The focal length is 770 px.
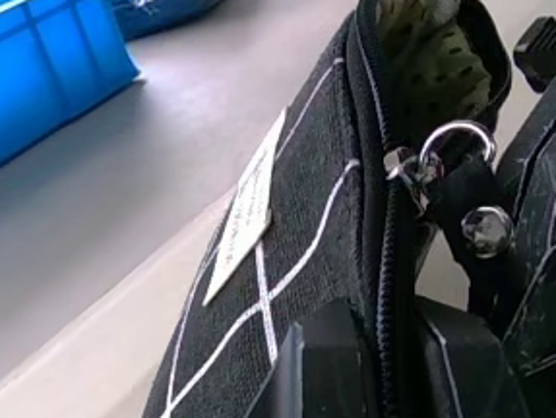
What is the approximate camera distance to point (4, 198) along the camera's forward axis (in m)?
0.43

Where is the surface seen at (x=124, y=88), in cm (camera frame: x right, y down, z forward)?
(-10.7, -8.4, 55.2)

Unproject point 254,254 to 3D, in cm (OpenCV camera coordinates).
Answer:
(-0.4, 0.9, 13.9)

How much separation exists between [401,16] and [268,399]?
0.10 meters

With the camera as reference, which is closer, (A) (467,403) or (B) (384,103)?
(A) (467,403)

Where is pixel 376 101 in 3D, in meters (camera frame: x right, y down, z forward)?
(0.016, -0.017, 0.124)

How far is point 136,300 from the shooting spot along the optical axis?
285 mm

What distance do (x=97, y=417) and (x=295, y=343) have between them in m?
0.17

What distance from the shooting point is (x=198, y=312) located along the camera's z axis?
0.16 metres

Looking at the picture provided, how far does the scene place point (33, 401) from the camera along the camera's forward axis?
0.24 meters

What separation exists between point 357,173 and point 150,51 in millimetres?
539

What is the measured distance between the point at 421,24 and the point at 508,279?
69 millimetres

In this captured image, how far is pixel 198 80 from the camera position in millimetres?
522

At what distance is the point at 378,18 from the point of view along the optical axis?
0.474ft

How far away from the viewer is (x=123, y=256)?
0.32 m

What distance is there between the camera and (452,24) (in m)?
0.15

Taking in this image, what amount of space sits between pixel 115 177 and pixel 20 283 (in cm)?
9.6

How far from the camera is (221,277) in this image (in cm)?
15.2

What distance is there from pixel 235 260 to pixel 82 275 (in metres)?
0.18
